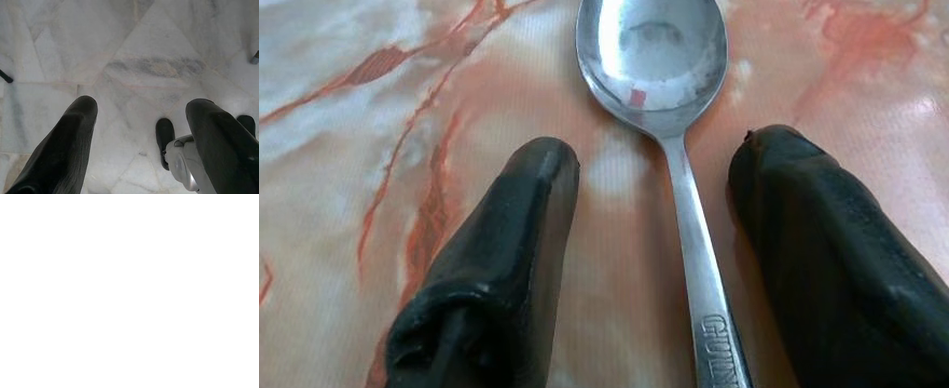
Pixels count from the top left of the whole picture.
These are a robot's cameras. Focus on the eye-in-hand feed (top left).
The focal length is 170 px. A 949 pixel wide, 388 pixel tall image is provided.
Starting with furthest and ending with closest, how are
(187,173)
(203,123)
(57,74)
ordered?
(57,74), (187,173), (203,123)

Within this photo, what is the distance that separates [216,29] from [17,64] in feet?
2.733

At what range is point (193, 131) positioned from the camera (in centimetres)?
9.5

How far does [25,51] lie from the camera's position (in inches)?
27.94

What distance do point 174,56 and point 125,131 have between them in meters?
0.350

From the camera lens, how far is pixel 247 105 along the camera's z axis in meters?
0.609

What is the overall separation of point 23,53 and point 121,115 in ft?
1.664

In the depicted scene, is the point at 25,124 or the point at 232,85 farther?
the point at 25,124

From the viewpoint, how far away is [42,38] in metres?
0.704

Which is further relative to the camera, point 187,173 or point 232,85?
point 232,85

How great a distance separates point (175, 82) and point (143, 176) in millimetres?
384

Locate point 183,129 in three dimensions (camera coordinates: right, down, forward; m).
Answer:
(0.198, 0.121, 0.624)

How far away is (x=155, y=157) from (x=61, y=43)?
60.1 centimetres

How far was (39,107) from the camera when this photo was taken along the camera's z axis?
0.693m

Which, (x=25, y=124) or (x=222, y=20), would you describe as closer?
(x=222, y=20)

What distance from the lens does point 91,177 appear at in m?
0.654

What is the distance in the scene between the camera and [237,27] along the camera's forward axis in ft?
2.052

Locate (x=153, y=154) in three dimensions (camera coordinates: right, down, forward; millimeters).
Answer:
(86, 219, 631)

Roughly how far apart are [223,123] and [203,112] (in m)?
0.015

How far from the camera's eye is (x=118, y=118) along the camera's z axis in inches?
25.67

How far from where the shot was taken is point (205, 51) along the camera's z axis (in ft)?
2.074

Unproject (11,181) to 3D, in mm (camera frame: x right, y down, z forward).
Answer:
(-501, 355, 692)

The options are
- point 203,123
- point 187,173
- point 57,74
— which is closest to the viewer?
point 203,123
